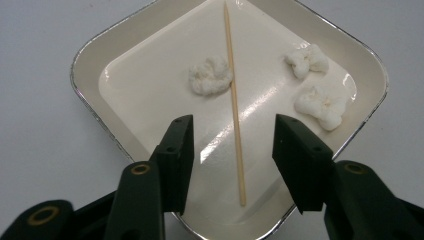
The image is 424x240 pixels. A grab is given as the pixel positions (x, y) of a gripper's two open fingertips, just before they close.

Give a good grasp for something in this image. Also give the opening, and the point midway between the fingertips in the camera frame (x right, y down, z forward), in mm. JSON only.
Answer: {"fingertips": [[173, 80], [248, 78]], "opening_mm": 49, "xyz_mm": [-1, -26, 142]}

